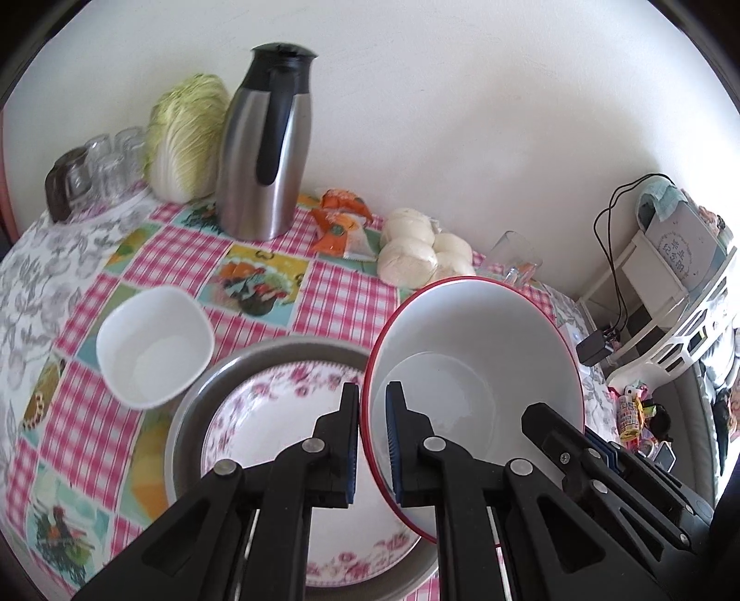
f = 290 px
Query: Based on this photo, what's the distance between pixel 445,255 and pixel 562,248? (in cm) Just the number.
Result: 41.5
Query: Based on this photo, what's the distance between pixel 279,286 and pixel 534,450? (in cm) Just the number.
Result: 32.0
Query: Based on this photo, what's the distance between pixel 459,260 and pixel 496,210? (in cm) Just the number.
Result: 24.6
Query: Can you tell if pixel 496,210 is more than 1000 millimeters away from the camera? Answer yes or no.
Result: no
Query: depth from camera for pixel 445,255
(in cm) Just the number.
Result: 38.6
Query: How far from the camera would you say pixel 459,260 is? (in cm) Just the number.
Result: 38.1
